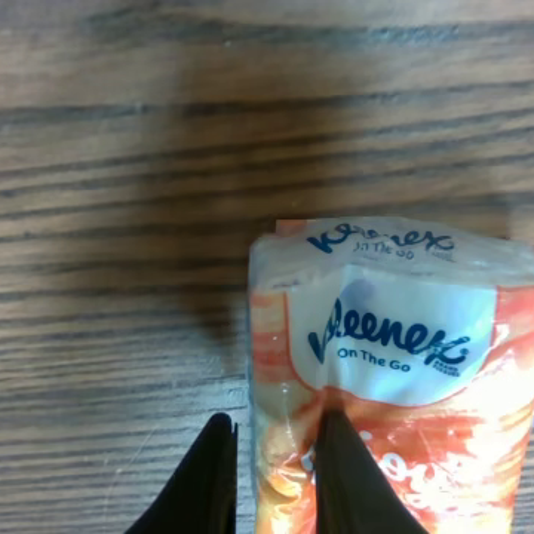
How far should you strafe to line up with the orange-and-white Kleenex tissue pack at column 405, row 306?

Right by 2.3 cm

